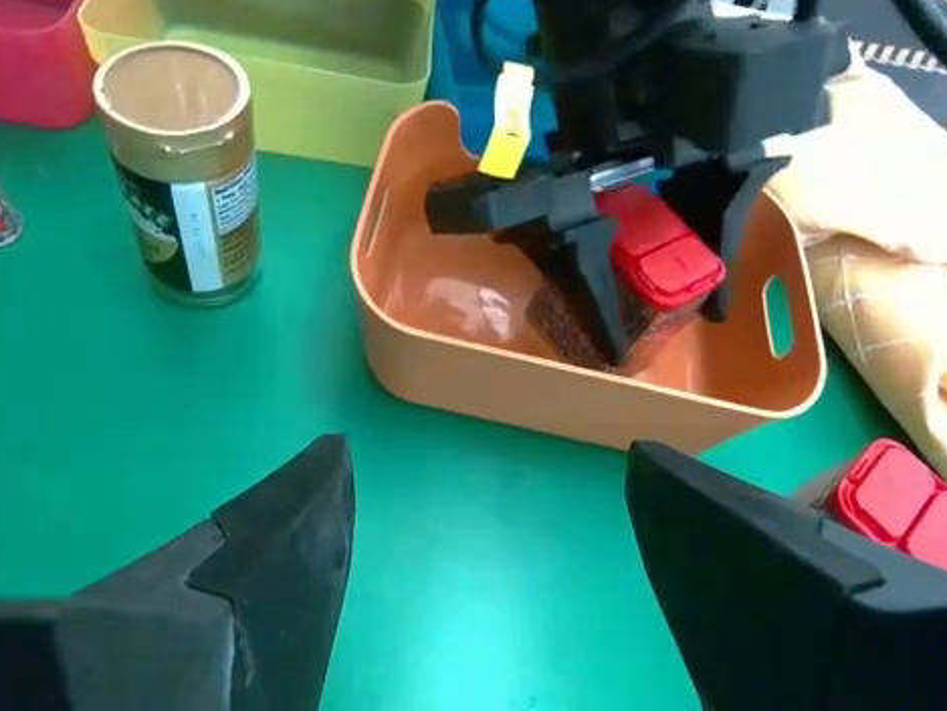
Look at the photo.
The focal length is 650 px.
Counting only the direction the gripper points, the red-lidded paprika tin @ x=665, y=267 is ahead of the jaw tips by eighteen centimetres.
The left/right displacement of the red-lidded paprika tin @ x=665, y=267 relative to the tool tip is nine centimetres right.
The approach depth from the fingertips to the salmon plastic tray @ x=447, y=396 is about eighteen centimetres.
